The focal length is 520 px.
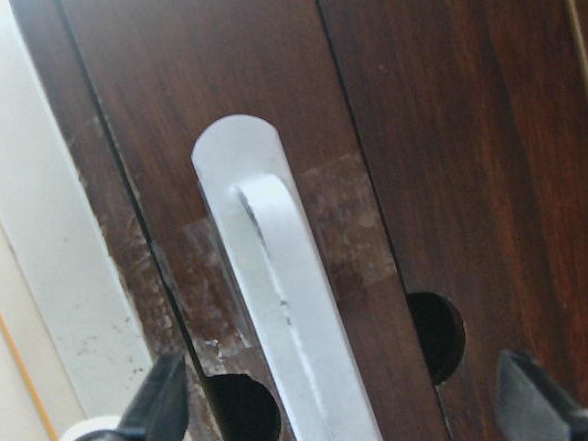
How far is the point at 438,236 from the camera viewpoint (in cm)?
19.5

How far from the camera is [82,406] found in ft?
0.578

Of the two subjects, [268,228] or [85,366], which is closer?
[268,228]

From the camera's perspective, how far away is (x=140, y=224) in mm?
170

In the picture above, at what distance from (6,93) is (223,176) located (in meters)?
0.072

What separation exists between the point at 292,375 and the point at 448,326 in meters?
0.066

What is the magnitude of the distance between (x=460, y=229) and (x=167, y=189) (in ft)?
0.359

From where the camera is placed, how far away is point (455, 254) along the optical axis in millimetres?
197

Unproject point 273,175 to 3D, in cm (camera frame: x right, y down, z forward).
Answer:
(-0.6, -1.4, 15.8)

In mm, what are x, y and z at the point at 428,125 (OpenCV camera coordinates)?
(50, -35, 190)

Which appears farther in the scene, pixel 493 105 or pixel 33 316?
pixel 493 105

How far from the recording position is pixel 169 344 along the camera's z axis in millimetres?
174

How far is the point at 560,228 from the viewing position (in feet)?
0.674

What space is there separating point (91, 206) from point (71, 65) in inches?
1.74

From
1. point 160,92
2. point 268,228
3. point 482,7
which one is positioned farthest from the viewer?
point 482,7

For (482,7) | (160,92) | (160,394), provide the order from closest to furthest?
(160,394) < (160,92) < (482,7)

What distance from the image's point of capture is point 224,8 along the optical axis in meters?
0.171

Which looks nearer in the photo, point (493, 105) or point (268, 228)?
point (268, 228)

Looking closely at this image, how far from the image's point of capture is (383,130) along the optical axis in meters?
0.187

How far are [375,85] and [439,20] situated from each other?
0.035m

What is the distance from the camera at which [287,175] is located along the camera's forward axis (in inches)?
6.92

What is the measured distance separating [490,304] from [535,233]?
1.33 inches

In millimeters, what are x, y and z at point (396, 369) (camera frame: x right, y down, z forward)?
(39, 57, 194)
